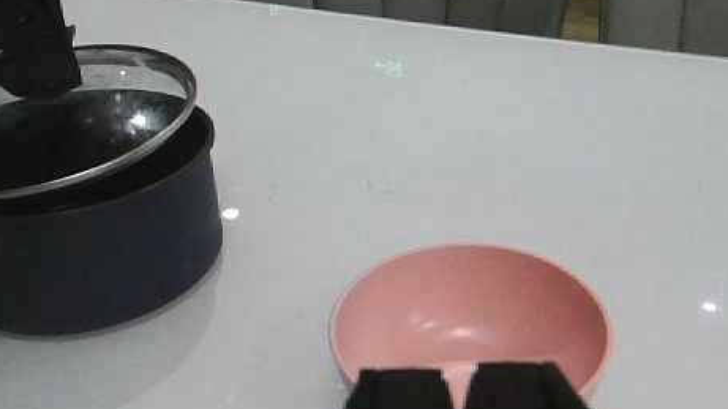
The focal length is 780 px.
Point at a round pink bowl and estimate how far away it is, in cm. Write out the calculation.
Pixel: (454, 308)
Edge pixels: (332, 348), (603, 308)
Size in pixels = sqrt((603 - 332)^2 + (348 - 308)^2) = 274 px
True size: about 13.7 cm
Depth = focal length * true size / size in pixels = 780 * 13.7 / 274 = 39.0 cm
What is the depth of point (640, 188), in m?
0.60
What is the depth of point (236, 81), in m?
0.78
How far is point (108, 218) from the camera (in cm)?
41.1
